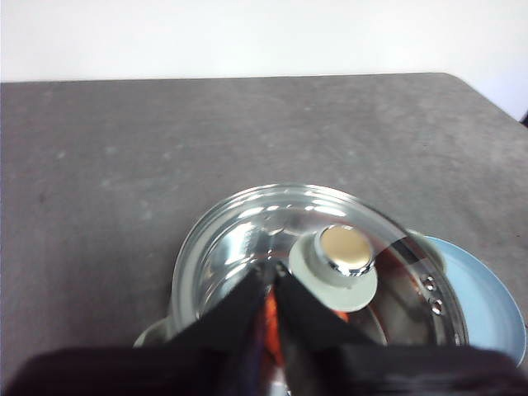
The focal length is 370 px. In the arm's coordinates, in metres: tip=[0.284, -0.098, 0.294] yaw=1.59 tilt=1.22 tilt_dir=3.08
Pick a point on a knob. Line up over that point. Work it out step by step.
Knob: at (335, 266)
Going straight down, the gripper lands: below the picture
Gap right in the picture ≈ 0.062 m
Gap up in the picture ≈ 0.079 m
Picture right, in the arm's axes = (cos(yaw), sin(yaw)) = (cos(1.59), sin(1.59)) = (-0.019, 1.000)
Picture up, in the arm's axes = (-sin(yaw), cos(yaw)) = (-1.000, -0.019)
Move = gap right × picture right + gap up × picture up = 0.062 × (-0.019, 1.000) + 0.079 × (-1.000, -0.019) = (-0.080, 0.060) m
Target = tip + move = (0.284, -0.098) + (-0.080, 0.060) = (0.204, -0.038) m
Length of the move = √((-0.080)² + 0.060²) = 0.100 m
Lined up before the move (within 0.02 m)? 0.100 ≥ 0.02, so no
